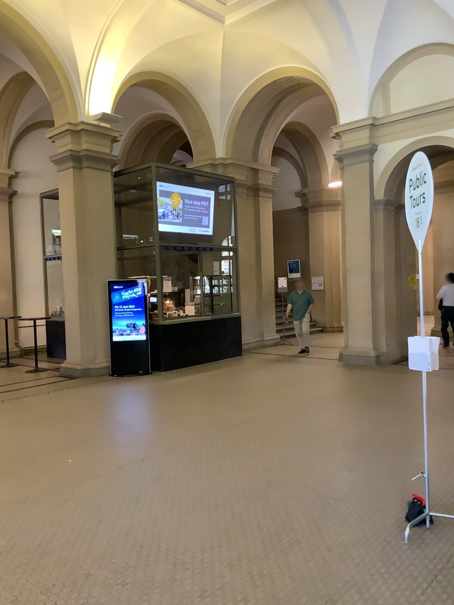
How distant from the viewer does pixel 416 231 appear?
11.1 feet

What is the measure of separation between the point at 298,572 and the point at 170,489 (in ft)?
4.78

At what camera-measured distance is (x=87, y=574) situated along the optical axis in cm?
290

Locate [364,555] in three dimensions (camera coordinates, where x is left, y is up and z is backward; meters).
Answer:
(-0.82, -1.54, -2.99)

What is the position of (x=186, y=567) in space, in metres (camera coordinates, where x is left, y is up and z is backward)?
(0.23, -1.59, -2.95)

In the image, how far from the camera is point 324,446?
4.91 metres

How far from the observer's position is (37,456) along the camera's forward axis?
485cm

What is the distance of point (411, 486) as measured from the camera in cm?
386

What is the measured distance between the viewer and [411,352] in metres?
3.26

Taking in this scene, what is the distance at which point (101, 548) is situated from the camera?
317cm

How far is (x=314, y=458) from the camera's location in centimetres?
461

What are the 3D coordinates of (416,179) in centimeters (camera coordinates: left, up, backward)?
(-122, 74, -321)

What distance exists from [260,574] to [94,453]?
2534 millimetres

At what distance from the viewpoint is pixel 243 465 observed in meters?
4.52
